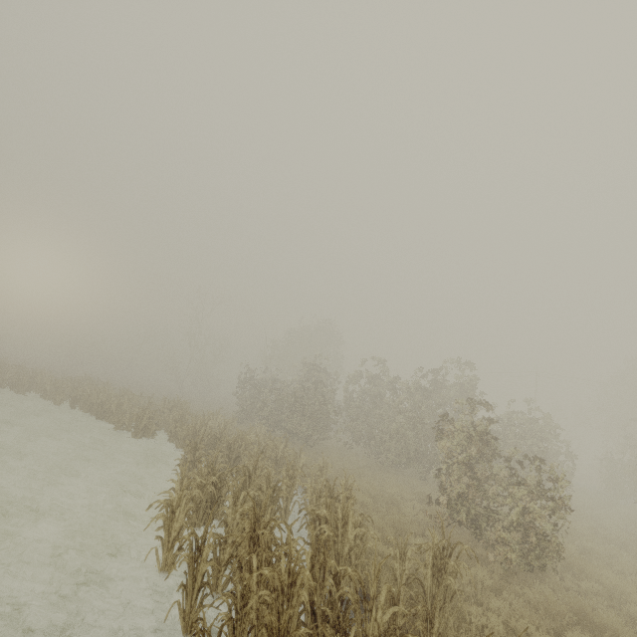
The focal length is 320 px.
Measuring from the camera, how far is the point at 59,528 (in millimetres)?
7957

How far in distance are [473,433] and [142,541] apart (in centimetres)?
962

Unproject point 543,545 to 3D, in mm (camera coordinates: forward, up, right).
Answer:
(7723, -5514, 5466)

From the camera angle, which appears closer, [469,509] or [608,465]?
[469,509]

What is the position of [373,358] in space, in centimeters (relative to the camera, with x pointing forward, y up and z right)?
(2362, -299, 410)

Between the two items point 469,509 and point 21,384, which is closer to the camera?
point 469,509

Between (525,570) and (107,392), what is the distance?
23518 mm

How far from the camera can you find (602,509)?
19.3 m

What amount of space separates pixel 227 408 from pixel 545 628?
32.2 m

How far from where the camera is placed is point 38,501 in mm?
9078

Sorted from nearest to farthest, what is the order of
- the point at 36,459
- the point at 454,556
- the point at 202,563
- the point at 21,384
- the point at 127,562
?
the point at 202,563, the point at 127,562, the point at 454,556, the point at 36,459, the point at 21,384

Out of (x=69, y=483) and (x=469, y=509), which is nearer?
(x=469, y=509)

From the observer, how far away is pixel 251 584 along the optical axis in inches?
188

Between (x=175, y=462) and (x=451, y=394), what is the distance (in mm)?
15277

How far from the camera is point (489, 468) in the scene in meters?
10.2

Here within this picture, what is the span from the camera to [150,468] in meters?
13.4

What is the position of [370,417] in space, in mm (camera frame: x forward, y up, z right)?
(21547, -6700, 3535)

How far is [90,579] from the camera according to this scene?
6238 millimetres

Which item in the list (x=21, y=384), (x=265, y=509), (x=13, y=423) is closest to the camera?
(x=265, y=509)

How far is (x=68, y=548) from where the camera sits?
283 inches
